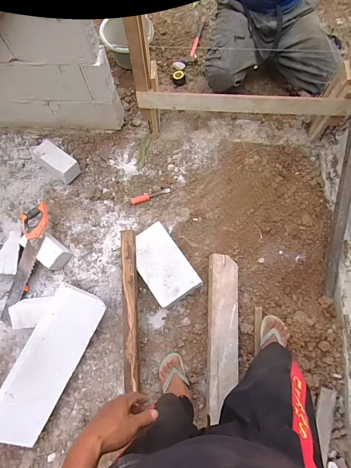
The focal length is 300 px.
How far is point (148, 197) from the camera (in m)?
1.423
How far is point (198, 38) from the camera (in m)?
1.570
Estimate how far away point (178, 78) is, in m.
1.524
